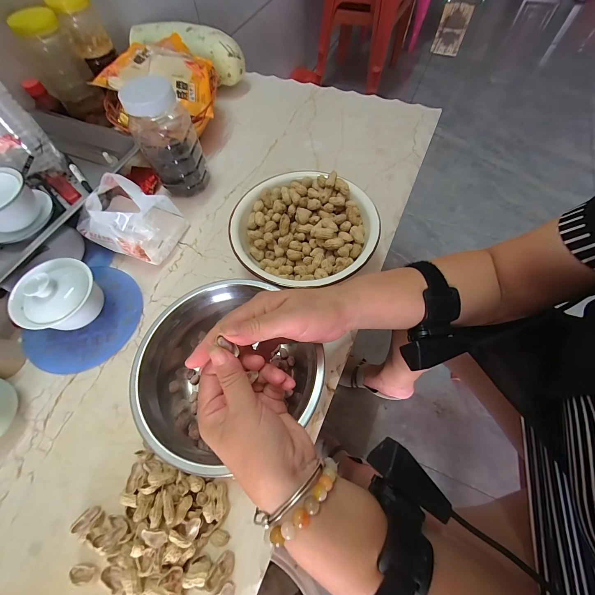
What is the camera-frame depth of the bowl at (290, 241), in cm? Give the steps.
Opposite edges: (227, 229), (380, 229)
Physical size across the line of sight ≈ 21.6 cm
Size in the image = 380 - 227 = 153 px
Focal length ≈ 270 px
Distance = focal length · physical size / size in the image = 270 · 21.6 / 153 = 38.1 cm
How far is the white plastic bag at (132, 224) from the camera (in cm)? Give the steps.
Opposite edges: (86, 198), (179, 241)
Physical size across the line of sight ≈ 15.2 cm
Size in the image = √((179 - 86)² + (241 - 198)²) = 102 px
Distance = focal length · physical size / size in the image = 270 · 15.2 / 102 = 40.2 cm
